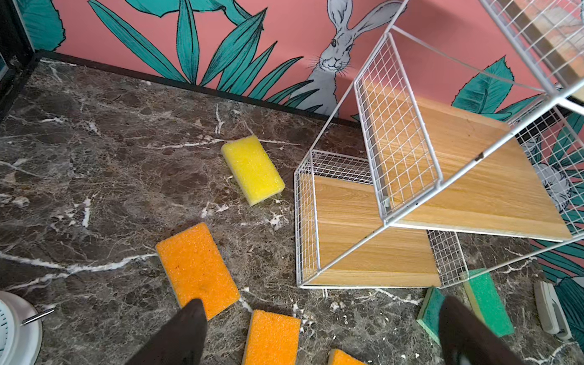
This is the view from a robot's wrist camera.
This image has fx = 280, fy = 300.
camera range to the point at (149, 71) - 570 mm.
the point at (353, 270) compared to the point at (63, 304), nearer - The point at (63, 304).
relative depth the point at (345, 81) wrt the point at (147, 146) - 128 mm.
